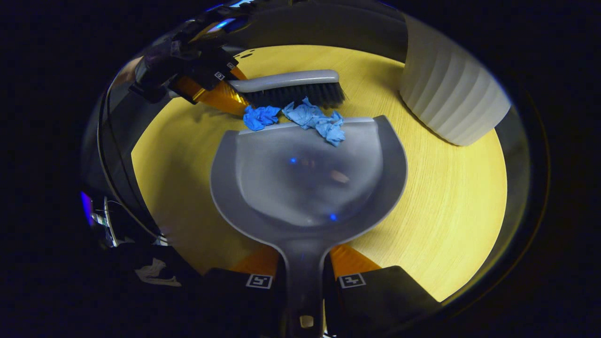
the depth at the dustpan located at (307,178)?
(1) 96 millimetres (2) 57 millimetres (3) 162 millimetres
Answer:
3
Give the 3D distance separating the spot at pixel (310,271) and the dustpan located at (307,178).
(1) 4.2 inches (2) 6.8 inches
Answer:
1
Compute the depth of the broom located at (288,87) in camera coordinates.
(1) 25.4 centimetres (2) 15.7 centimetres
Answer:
2
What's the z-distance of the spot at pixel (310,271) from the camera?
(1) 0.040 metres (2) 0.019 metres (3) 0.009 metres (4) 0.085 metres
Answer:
4
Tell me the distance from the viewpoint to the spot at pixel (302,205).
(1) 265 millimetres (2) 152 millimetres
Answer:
2
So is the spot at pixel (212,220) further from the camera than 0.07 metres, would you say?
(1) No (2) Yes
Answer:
2
